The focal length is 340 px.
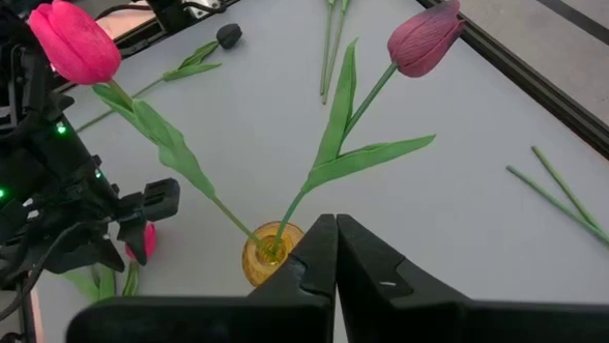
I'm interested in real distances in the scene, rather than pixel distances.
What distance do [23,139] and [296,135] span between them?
1.012ft

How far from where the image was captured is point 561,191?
0.39 meters

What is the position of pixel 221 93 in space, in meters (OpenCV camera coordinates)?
(-0.136, -0.127, 0.544)

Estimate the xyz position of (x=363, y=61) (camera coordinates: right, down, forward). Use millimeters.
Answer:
(92, -172, 522)

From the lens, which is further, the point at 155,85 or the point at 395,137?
the point at 155,85

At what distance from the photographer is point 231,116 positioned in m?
0.52

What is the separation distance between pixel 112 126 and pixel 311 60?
349mm

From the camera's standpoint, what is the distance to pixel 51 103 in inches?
11.46

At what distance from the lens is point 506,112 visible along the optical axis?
0.44 metres

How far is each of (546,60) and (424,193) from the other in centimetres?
144.9

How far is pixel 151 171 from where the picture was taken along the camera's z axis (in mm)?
504

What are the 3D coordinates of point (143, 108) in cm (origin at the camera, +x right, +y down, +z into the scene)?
(-10.5, -4.1, 21.7)

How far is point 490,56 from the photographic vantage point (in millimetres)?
474

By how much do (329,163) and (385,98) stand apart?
28.1cm

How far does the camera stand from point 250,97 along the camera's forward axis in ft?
1.74

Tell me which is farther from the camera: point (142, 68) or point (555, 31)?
point (555, 31)

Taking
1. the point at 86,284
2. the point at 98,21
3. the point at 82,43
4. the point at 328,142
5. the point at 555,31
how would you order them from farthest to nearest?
the point at 555,31 → the point at 98,21 → the point at 86,284 → the point at 328,142 → the point at 82,43

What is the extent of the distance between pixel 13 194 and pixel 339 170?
26.1cm

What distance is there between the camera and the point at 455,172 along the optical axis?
16.65 inches

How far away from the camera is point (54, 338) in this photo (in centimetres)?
42.2

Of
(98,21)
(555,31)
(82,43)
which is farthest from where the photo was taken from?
(555,31)

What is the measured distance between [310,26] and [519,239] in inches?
17.61

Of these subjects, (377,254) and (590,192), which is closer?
(377,254)
